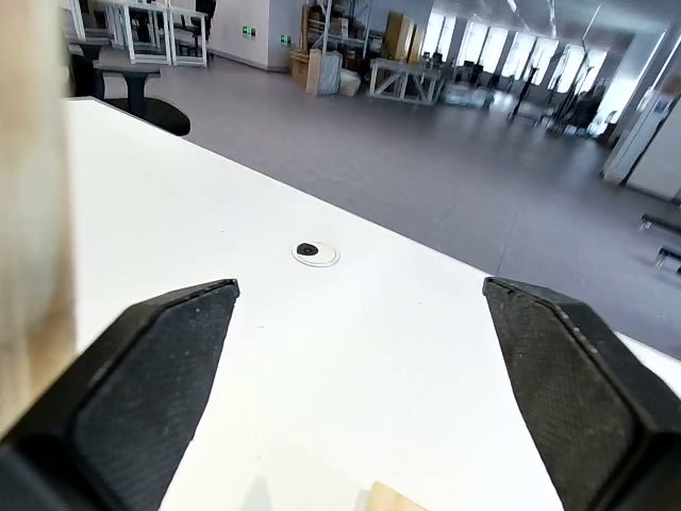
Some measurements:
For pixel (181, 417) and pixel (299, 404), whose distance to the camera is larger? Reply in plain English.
Between pixel (181, 417) and pixel (299, 404), the one lying at greater depth is pixel (299, 404).
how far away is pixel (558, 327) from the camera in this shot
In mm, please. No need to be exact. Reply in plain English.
From the lens, pixel (558, 327) is about 67 millimetres away.
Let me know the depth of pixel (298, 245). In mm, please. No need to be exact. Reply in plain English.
The estimated depth of pixel (298, 245) from the camera is 430 millimetres.
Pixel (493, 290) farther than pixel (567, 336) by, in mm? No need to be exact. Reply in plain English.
The difference in camera distance, pixel (493, 290) minus pixel (567, 336), is 31 millimetres.
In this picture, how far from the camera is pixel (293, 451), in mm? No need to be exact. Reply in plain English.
From the lens, pixel (293, 451) is about 217 millimetres away.
